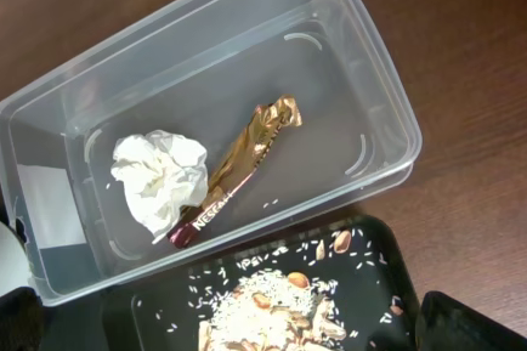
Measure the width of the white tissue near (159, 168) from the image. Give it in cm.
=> 8.4 cm
